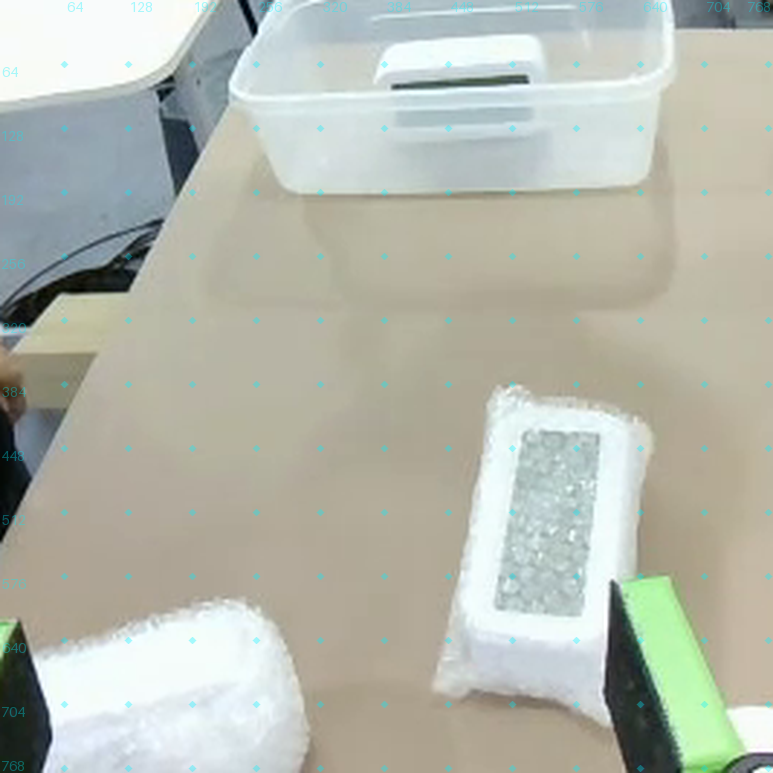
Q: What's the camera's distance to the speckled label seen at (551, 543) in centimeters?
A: Along the camera's viewing axis, the speckled label seen at (551, 543) is 48.0 centimeters out.
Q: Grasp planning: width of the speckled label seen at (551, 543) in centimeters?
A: The width across the speckled label seen at (551, 543) works out to 3.9 centimeters.
